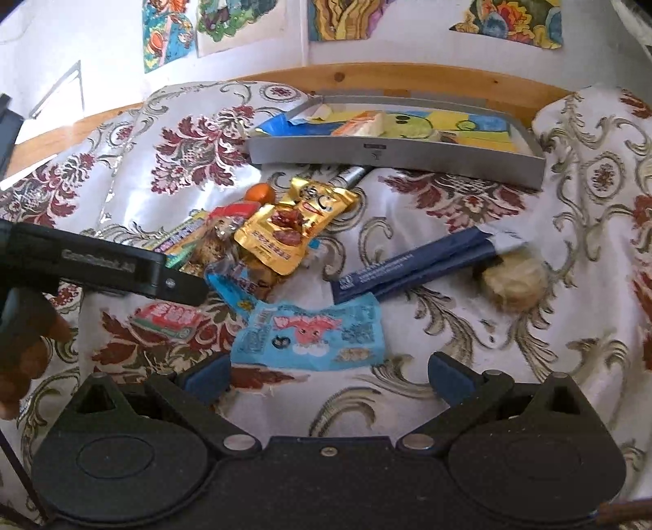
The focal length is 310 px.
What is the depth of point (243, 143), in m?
0.372
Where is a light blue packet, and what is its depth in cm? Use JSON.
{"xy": [310, 338], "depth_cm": 17.7}
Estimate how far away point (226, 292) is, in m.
0.235
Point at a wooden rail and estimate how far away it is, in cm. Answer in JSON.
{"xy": [408, 78], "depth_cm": 43.7}
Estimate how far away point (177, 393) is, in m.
0.071
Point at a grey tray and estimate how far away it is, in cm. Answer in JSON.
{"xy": [391, 153], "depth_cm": 29.1}
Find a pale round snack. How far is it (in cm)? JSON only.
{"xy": [516, 279], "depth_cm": 18.4}
